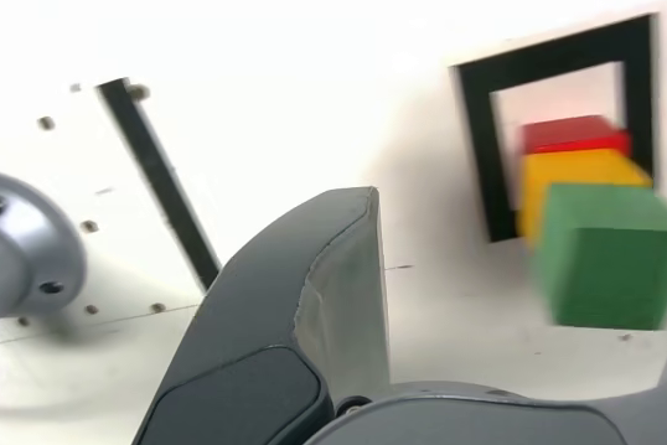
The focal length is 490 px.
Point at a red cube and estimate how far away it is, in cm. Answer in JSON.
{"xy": [575, 133], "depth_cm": 23.1}
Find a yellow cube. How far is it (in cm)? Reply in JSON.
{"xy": [572, 175], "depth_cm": 19.9}
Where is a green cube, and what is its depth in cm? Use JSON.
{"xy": [609, 254], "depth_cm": 16.1}
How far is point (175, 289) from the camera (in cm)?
32.8
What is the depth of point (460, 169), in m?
0.272
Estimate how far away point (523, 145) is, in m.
0.246
